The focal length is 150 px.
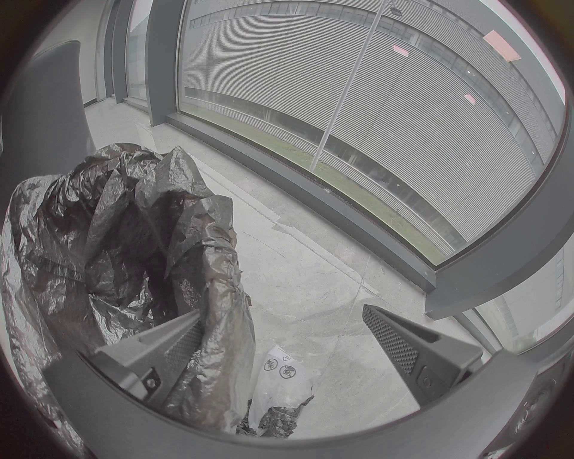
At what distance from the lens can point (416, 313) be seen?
1.107ft

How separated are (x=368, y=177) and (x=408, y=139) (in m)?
0.151

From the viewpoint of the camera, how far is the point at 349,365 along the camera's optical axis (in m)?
0.241

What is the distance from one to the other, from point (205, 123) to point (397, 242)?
90.4 cm

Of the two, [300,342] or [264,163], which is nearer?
[300,342]

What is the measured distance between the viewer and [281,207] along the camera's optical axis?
0.438 metres

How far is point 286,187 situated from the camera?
46.6 centimetres

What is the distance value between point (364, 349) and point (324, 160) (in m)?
0.505

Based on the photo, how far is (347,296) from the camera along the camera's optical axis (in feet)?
1.085

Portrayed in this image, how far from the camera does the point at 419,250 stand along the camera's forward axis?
409 millimetres

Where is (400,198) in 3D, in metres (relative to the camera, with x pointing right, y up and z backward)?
(0.325, 0.093, -0.371)

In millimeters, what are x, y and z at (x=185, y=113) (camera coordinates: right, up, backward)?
(-529, 625, -610)

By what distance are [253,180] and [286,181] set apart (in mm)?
106

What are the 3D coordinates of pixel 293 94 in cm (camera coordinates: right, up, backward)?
(2.2, 39.4, -35.7)

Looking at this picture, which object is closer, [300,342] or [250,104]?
[300,342]

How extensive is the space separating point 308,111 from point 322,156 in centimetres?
13.8

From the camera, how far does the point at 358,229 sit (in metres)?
0.411

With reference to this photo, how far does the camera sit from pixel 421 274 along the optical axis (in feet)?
1.196

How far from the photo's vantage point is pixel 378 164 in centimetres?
36.0

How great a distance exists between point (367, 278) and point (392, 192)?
0.814 feet

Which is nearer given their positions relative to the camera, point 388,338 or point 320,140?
point 388,338

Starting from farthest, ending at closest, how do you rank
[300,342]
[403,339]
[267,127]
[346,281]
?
[267,127] → [346,281] → [300,342] → [403,339]

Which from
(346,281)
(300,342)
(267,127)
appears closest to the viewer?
(300,342)
